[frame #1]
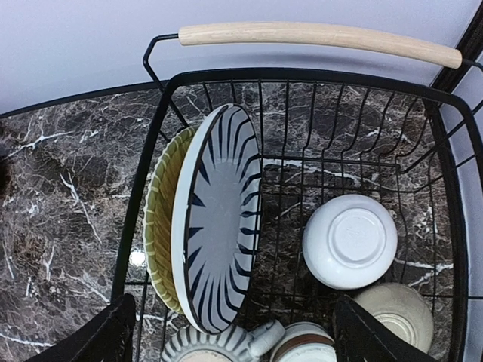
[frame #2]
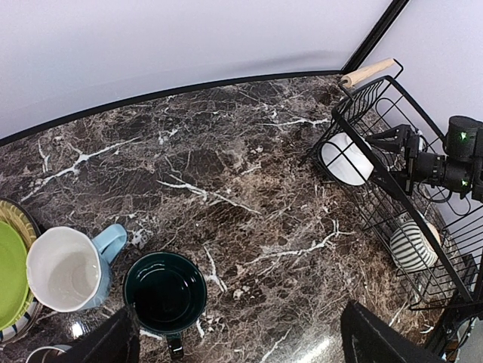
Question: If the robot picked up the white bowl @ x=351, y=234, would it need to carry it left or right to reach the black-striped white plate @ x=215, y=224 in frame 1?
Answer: Left

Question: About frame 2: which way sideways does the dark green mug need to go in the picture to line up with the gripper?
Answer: Right

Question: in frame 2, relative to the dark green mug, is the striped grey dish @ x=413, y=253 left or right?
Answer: Right

